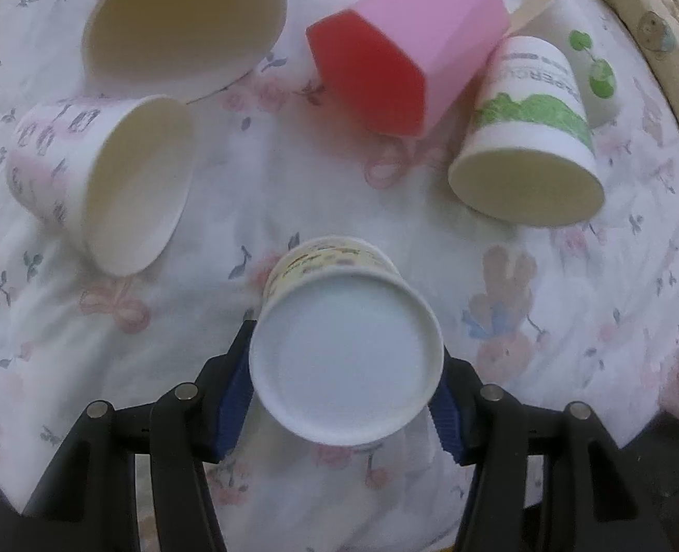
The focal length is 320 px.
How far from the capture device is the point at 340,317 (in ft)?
0.27

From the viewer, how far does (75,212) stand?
6.8 cm

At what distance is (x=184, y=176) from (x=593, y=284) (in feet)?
0.82

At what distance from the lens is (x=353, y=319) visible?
83 mm

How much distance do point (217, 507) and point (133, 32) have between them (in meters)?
0.23

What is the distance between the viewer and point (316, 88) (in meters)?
0.14

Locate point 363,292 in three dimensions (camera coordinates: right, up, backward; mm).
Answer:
(6, -4, -82)

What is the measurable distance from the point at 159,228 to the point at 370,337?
10.3cm

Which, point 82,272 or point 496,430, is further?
point 82,272

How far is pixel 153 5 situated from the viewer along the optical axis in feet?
0.22

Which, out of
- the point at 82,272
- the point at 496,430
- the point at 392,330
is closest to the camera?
the point at 496,430

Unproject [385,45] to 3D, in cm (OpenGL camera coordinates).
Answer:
(1.6, 7.7, -8.7)

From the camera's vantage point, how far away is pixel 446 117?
0.14m

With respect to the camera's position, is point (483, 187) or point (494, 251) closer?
point (483, 187)

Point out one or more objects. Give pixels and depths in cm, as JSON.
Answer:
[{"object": "pink cup", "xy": [408, 55], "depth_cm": 8.6}, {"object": "held cup", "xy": [345, 347], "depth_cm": 8.4}, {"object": "white cup", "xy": [102, 180], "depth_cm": 7.5}, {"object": "red cup", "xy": [179, 3], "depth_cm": 7.3}]

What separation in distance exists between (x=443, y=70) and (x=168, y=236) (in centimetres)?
13.3

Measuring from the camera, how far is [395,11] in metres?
0.09

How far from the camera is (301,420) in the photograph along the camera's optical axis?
84mm
